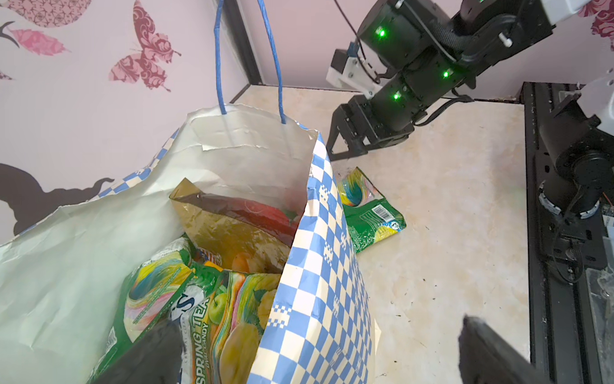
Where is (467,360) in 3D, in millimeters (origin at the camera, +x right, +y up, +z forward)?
(48, -46, 93)

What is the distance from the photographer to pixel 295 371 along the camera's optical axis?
0.567 feet

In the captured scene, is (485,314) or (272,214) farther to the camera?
(485,314)

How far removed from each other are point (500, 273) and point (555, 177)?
0.486 feet

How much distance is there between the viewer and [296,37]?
801 mm

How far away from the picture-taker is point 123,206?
0.318m

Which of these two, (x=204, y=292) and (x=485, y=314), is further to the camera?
(x=485, y=314)

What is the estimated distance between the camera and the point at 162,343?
0.298 feet

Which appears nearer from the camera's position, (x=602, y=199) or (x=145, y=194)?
(x=145, y=194)

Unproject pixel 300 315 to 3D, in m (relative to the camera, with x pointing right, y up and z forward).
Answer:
(-0.003, -0.066, 0.183)

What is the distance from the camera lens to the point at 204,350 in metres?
0.278

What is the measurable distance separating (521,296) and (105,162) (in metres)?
0.758

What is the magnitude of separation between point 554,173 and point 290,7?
0.664 metres

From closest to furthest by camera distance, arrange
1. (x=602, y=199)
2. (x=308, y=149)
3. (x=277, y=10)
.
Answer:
(x=308, y=149) → (x=602, y=199) → (x=277, y=10)

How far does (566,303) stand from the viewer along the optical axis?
1.223 ft

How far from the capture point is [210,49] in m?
0.826

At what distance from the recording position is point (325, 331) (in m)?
0.199

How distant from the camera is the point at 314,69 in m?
0.849

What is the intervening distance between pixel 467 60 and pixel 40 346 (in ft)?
1.519

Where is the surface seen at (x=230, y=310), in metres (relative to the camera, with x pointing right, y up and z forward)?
(-0.067, -0.096, 0.279)

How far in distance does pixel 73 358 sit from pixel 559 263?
0.565 meters

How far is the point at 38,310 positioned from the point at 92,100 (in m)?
0.452

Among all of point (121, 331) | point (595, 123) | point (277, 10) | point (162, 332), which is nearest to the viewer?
point (162, 332)
